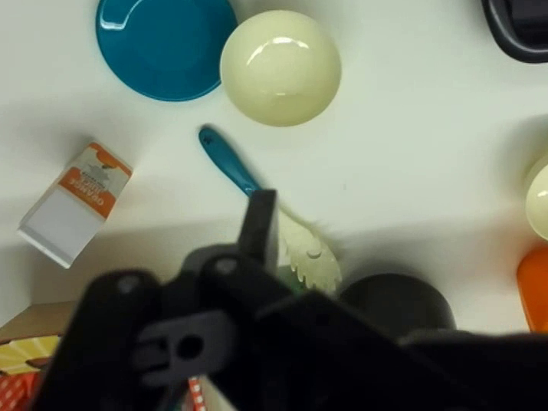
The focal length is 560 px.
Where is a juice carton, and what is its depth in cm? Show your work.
Pixel: (77, 205)
Edge pixels: (52, 183), (103, 223)
Apparent size = √((103 − 52)² + (223 − 183)²) = 65 px
Actual size ≈ 4.1 cm
Distance = focal length × actual size / apparent size = 560 × 4.1 / 65 = 35.3 cm
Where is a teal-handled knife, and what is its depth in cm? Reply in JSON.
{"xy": [228, 160], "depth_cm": 43.1}
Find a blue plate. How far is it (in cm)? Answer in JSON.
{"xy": [166, 31], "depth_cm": 39.7}
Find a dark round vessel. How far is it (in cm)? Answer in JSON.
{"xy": [396, 303], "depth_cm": 44.1}
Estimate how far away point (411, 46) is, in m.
0.412
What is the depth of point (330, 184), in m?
0.454
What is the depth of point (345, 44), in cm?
40.9
